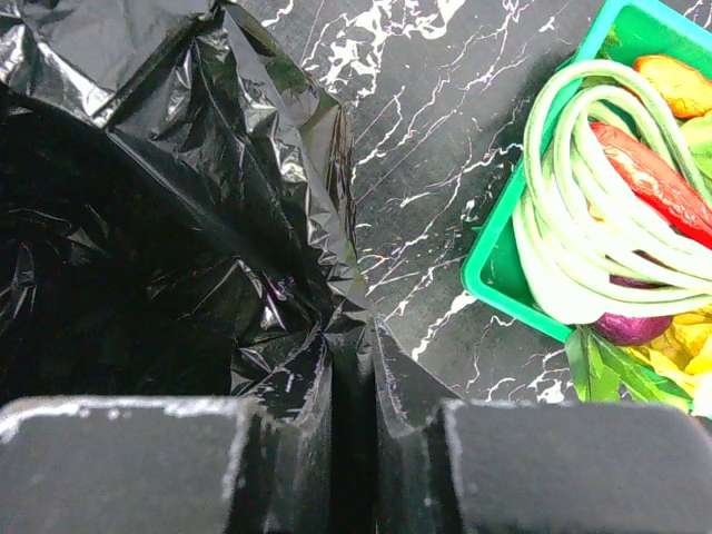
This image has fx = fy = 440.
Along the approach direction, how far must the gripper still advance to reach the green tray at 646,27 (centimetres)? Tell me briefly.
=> Approx. 26 cm.
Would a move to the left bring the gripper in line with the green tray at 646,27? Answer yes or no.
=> no
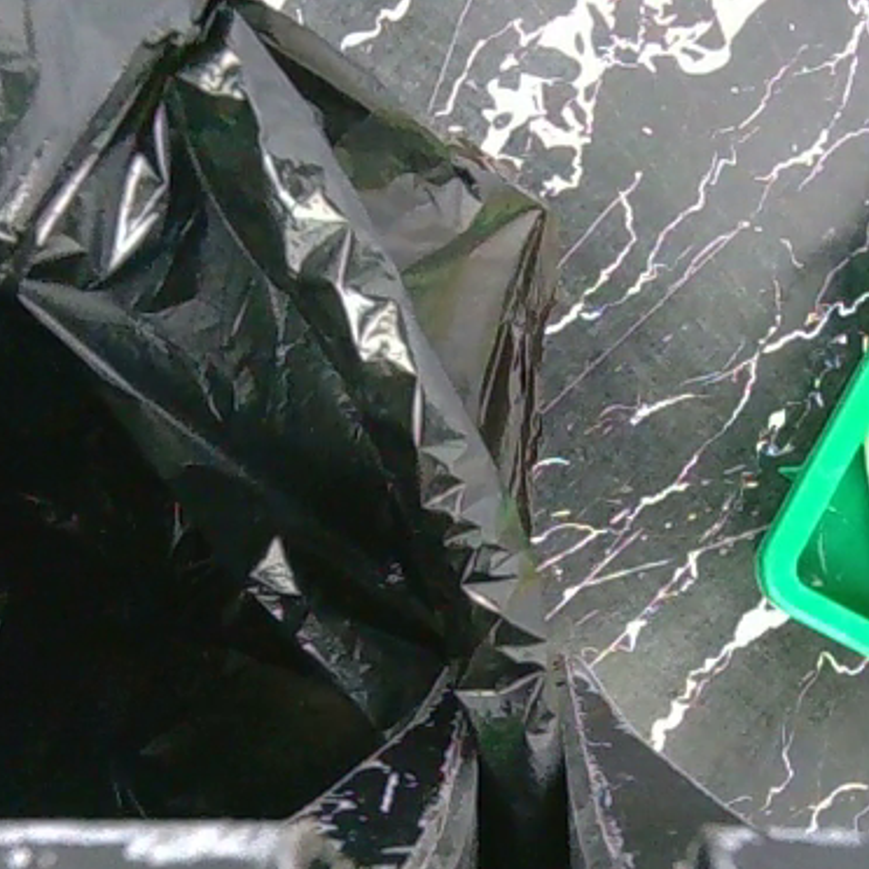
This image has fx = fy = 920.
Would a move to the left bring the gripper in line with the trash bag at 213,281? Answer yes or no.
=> yes
